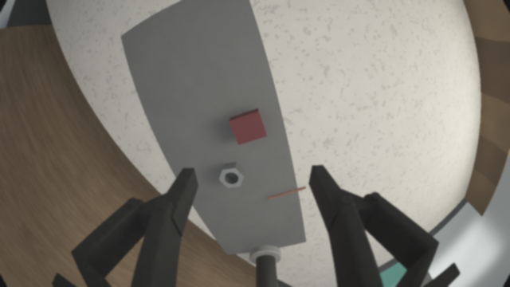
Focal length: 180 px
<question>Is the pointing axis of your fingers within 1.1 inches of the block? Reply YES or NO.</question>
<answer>NO</answer>
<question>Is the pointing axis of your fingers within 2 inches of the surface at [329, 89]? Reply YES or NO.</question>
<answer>NO</answer>
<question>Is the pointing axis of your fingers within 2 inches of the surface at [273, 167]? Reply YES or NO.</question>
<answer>NO</answer>
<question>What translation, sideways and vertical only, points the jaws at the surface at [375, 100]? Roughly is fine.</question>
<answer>That's 9 inches right and 0 inches up.</answer>
